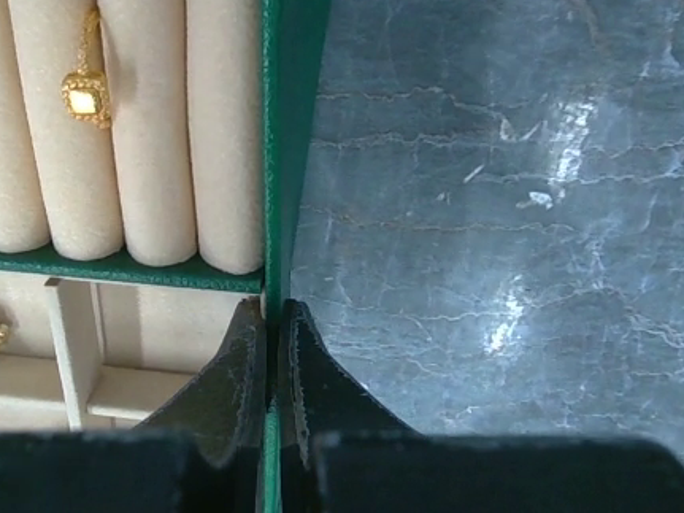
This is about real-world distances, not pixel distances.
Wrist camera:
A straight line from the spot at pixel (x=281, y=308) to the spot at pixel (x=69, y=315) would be 0.050 metres long.
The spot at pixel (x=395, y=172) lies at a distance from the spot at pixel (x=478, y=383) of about 0.090 metres.
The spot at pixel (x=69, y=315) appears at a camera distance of 0.136 metres.
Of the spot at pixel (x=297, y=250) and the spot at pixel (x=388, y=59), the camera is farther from the spot at pixel (x=297, y=250).
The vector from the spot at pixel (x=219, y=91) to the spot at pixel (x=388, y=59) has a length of 0.110 metres.
